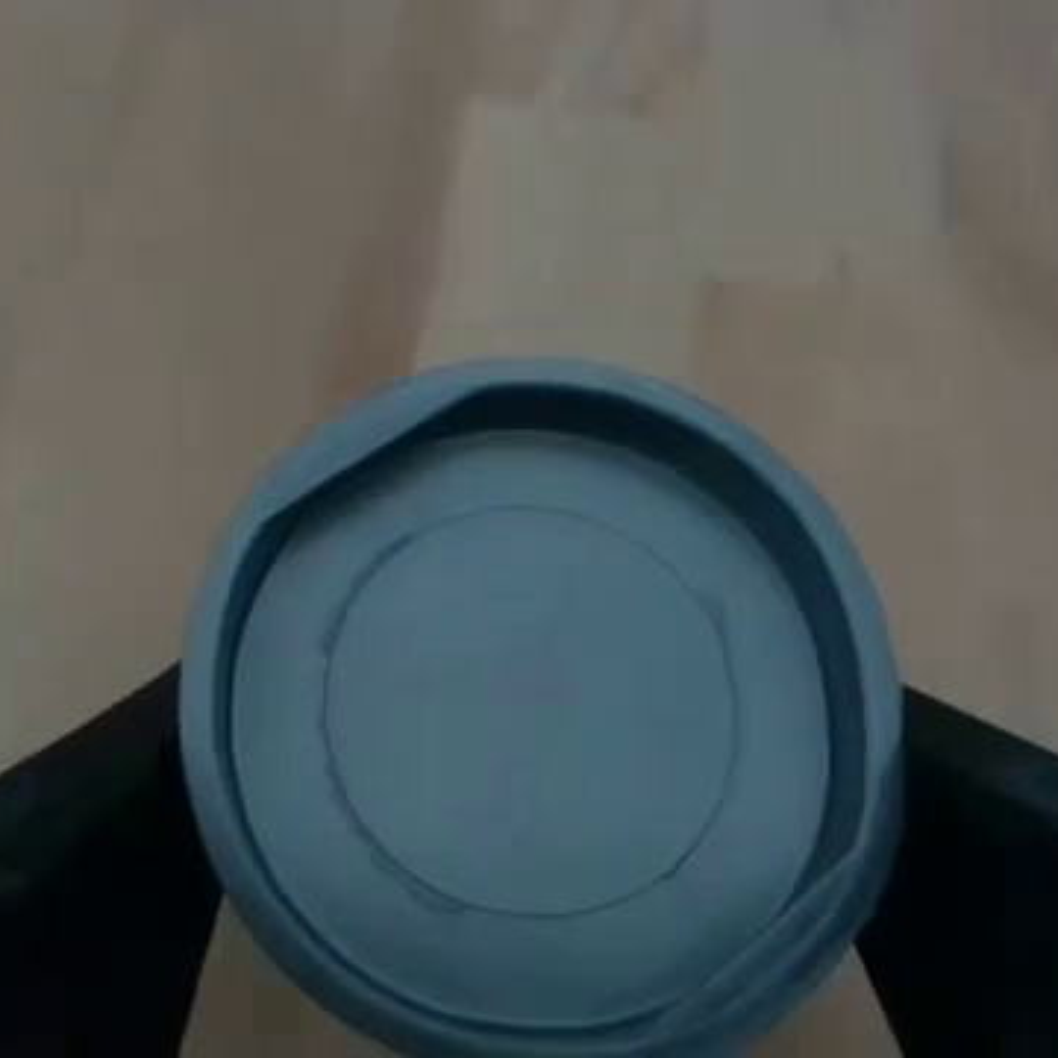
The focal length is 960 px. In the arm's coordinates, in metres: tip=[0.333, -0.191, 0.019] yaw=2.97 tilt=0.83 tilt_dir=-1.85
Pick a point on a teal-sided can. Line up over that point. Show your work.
Teal-sided can: pixel (545, 724)
Spot straight below the gripper: (535, 703)
Offset right in the picture ≈ -0.003 m
Offset up in the picture ≈ -0.008 m
Picture right, in the arm's axes = (cos(yaw), sin(yaw)) = (cos(2.97), sin(2.97)) = (-0.985, 0.171)
Picture up, in the arm's axes = (-sin(yaw), cos(yaw)) = (-0.171, -0.985)
Move = offset right × picture right + offset up × picture up = -0.003 × (-0.985, 0.171) + (-0.008) × (-0.171, -0.985) = (0.004, 0.007) m
New position = tip + move = (0.333, -0.191) + (0.004, 0.007) = (0.337, -0.184) m
Length of the move = √(0.004² + 0.007²) = 0.008 m
Lined up before the move (within 0.02 m)? 0.008 < 0.02, so yes
